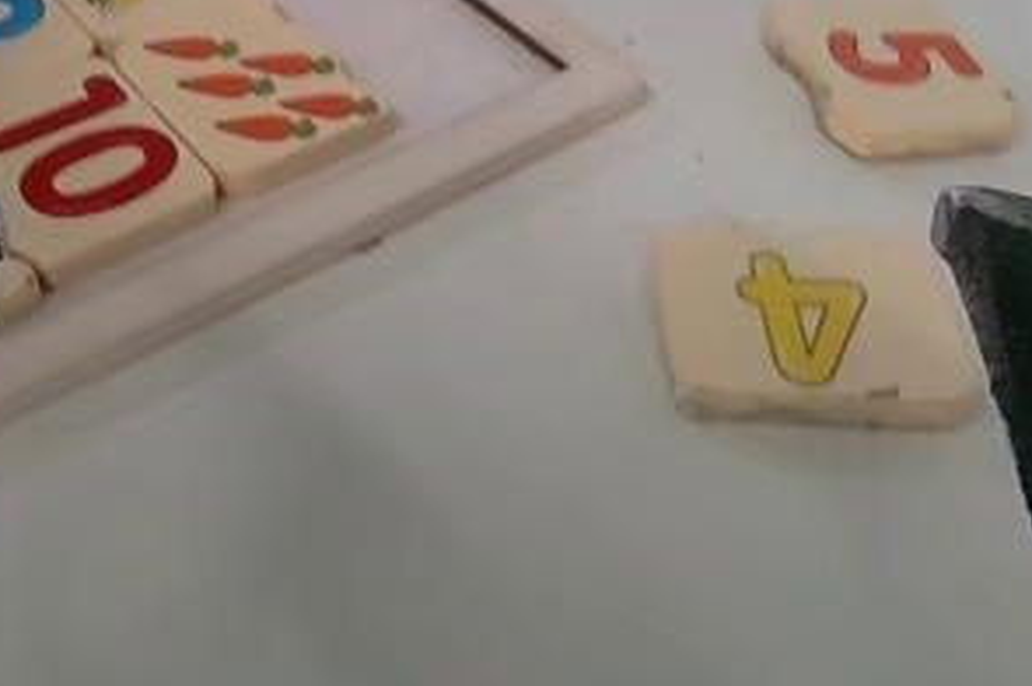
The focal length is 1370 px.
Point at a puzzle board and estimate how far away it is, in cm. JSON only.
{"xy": [474, 71], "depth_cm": 20.7}
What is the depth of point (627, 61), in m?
0.21
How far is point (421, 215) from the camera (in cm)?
18.3
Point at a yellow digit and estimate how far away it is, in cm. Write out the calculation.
Location: (809, 348)
Edges: (743, 300), (847, 341)
Size in pixels = sqrt((847 - 743)**2 + (341 - 300)**2) = 112 px
Real size ~ 1.3 cm
Distance = focal length * real size / size in pixels = 1370 * 1.3 / 112 = 15.9 cm
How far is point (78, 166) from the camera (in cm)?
18.5
